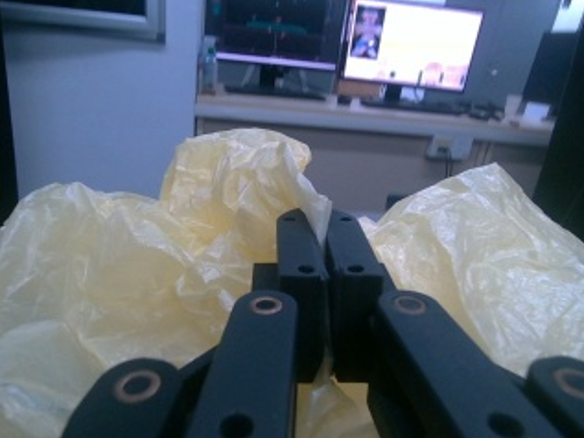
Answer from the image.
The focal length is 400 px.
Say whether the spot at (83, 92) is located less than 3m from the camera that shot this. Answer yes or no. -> Yes.
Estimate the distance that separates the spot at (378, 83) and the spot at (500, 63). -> 0.95m.
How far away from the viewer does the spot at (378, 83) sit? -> 1.84m.
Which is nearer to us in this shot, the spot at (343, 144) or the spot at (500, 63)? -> The spot at (343, 144).
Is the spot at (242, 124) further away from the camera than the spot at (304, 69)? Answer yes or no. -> No.
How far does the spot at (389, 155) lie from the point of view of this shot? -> 1.61m.
